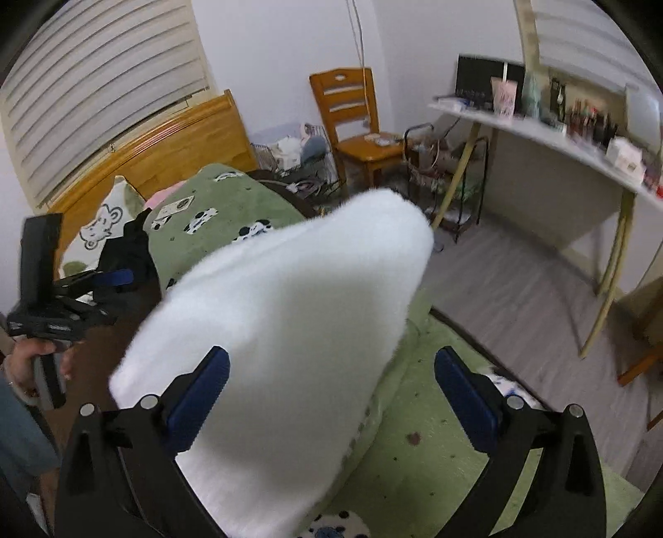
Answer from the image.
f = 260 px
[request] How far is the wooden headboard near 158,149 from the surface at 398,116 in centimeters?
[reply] 144.4
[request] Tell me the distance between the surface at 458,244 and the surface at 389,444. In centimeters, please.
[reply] 116.6
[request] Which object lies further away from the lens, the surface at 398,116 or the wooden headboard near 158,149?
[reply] surface at 398,116
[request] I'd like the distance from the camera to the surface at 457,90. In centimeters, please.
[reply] 87.6
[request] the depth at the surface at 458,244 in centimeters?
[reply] 117.4
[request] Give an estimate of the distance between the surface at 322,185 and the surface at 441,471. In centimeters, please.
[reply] 135.5
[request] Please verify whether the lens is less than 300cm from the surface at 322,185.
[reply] Yes
